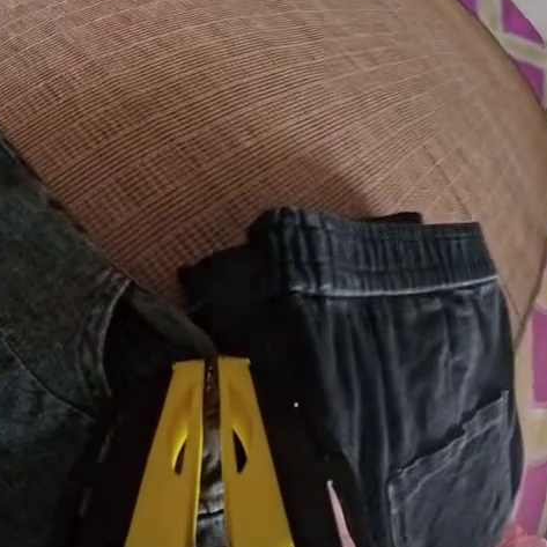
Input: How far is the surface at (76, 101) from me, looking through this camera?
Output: ~261 millimeters.
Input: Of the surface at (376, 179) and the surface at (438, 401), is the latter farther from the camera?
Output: Nope.
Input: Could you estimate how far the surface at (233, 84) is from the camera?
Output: ~334 millimeters.
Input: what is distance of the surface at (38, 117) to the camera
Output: ~241 millimeters.
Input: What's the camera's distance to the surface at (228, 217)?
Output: ~285 millimeters.
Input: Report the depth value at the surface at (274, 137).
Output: ~334 millimeters.
